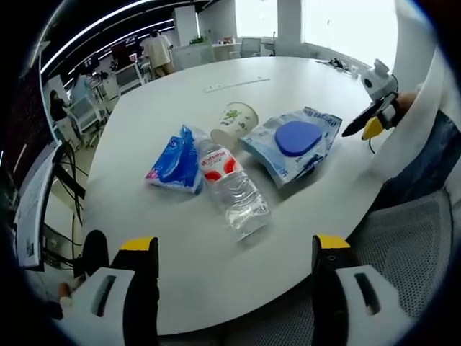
If the pouch were nudged slightly leftward in the image, would it get farther sideways from the blue pack?
=> no
Making a two-panel strip of the blue pack and the pouch arranged as they are in the photo, which panel goes on the left, the blue pack or the pouch?
=> the blue pack
